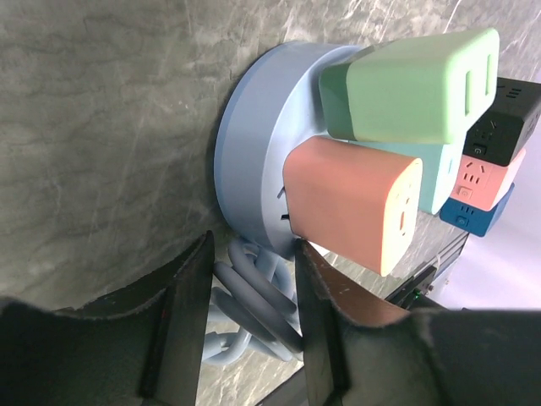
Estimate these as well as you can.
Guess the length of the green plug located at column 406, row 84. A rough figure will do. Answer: ~6 cm
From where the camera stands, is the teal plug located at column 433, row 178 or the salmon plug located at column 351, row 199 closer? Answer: the salmon plug
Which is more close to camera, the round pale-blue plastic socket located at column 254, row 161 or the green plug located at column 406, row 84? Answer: the green plug
